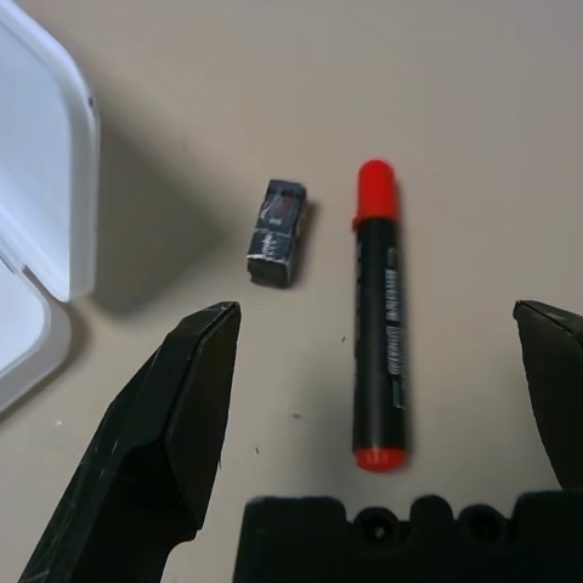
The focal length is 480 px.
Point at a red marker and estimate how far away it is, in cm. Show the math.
Location: (380, 334)
Edge pixels: (355, 315), (405, 315)
Apparent span = 405 - 355 = 50 px
True span ~ 1.8 cm
Distance = focal length * true span / apparent span = 480 * 1.8 / 50 = 17.3 cm
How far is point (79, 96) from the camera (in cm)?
11.6
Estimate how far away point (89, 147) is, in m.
0.123
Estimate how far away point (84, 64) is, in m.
0.238
